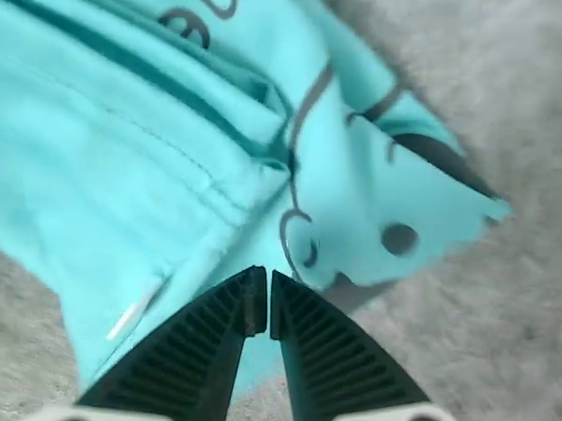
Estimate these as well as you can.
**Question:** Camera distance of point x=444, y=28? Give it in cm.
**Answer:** It's about 13 cm away.

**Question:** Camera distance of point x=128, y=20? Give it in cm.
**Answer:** That's 13 cm.

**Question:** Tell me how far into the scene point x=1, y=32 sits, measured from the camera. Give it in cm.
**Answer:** 13 cm or so.

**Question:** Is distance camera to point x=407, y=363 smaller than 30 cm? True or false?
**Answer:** True

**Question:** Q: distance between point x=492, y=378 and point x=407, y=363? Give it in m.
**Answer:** About 0.04 m.

